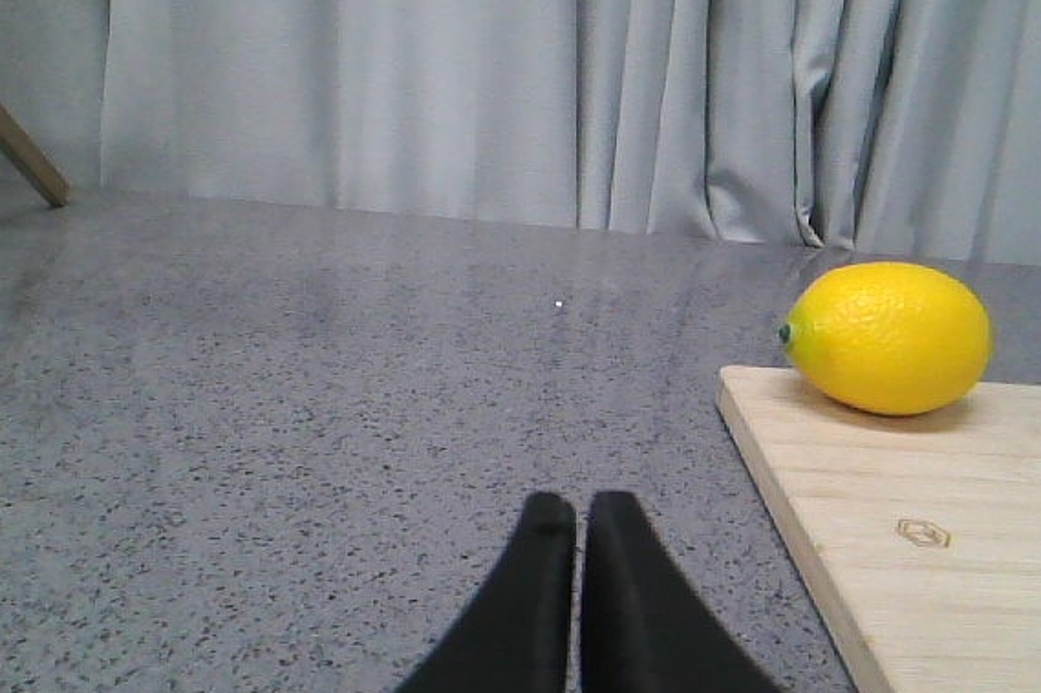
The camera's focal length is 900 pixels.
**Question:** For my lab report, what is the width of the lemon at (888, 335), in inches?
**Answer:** 3.3 inches

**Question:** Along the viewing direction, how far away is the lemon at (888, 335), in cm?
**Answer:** 35.7 centimeters

